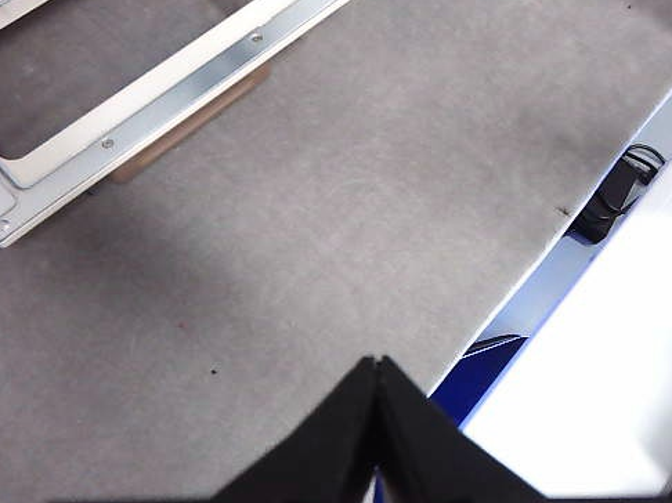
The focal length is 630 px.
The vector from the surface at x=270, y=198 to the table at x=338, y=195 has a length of 4.8 cm.
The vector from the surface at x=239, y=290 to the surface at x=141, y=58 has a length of 19.2 cm.
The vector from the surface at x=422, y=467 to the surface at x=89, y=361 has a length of 35.6 cm.
